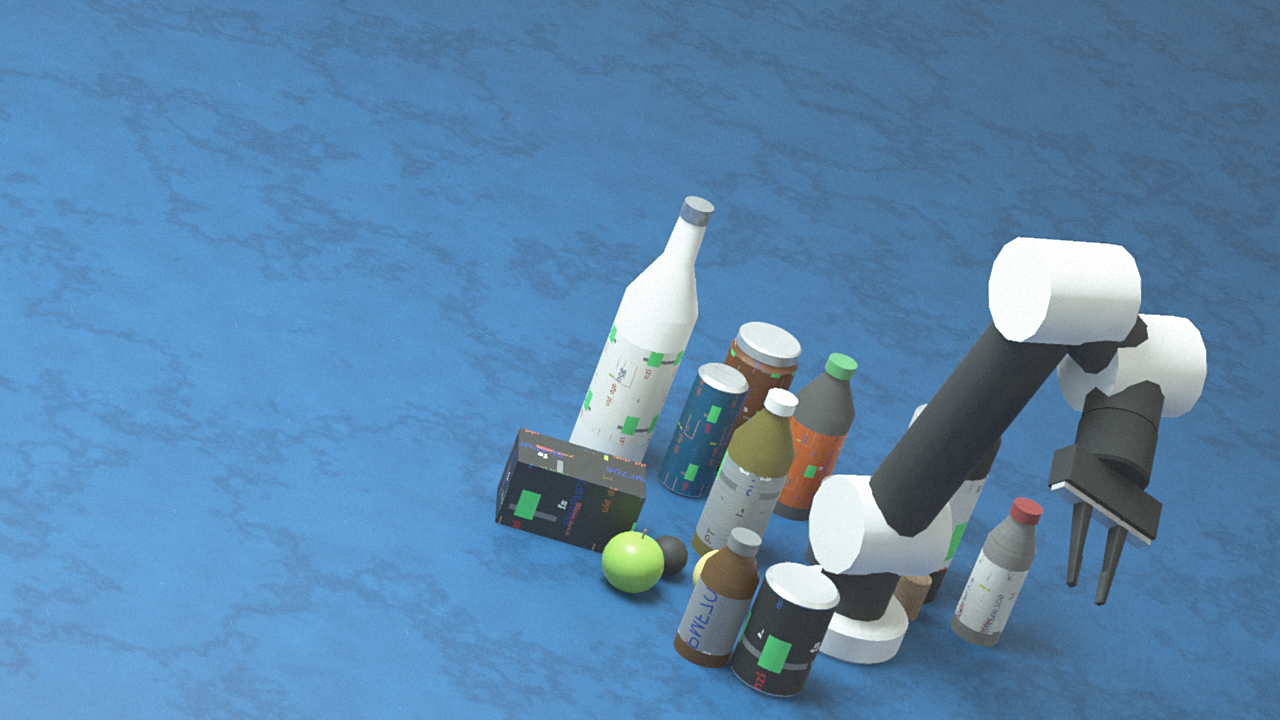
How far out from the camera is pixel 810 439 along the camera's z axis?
14.849 feet

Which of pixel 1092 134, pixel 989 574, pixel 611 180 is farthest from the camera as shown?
pixel 1092 134

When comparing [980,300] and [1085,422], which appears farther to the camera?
[980,300]

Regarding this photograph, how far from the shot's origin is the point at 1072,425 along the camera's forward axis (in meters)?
4.974

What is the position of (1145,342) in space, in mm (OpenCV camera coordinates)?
(467, -16, 4148)

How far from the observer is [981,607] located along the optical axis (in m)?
4.452

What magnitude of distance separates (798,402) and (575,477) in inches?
11.76

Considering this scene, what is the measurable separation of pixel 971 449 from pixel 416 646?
556mm

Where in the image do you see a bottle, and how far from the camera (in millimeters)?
(998, 576), 4434 millimeters

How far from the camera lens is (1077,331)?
408.8cm

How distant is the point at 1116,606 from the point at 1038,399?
16.65 inches

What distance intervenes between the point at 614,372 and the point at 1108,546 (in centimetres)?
60.4

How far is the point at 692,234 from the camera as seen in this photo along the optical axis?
14.498ft

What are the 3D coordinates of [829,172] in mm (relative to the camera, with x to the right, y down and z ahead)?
(226, -224, 5351)

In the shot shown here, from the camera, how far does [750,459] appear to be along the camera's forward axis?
438.3cm

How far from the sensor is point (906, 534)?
4309 millimetres

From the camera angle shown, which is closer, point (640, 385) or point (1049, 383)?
point (640, 385)

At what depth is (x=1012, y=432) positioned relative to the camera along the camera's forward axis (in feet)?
16.107

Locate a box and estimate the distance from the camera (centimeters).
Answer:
[569,491], 434.8 centimeters
